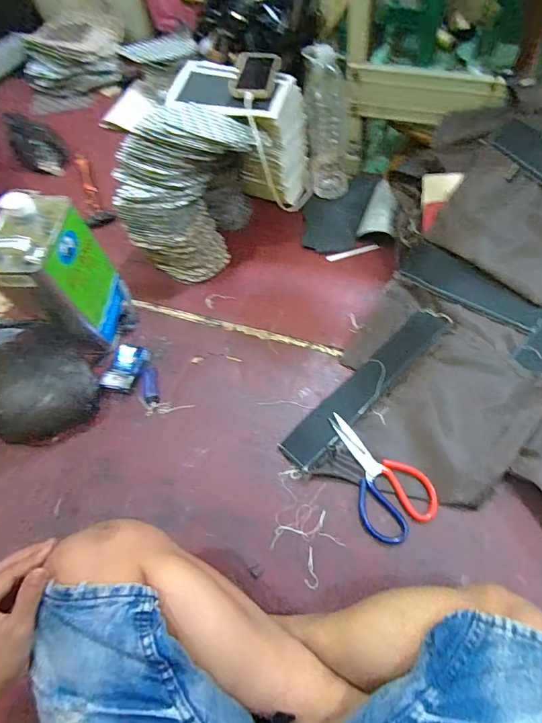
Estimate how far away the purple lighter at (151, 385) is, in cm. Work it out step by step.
Edge pixels: (147, 365), (151, 405)
Actual size ≈ 7.6 cm
Size in pixels = √((151 − 147)² + (405 − 365)²) = 40 px
Focal length ≈ 390 px
Distance = focal length × actual size / size in pixels = 390 × 7.6 / 40 = 74.1 cm
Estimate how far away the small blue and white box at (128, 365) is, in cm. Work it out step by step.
Edge pixels: (138, 346), (113, 391)
Actual size ≈ 9.8 cm
Size in pixels = √((138 − 113)² + (391 − 346)²) = 51 px
Distance = focal length × actual size / size in pixels = 390 × 9.8 / 51 = 74.9 cm
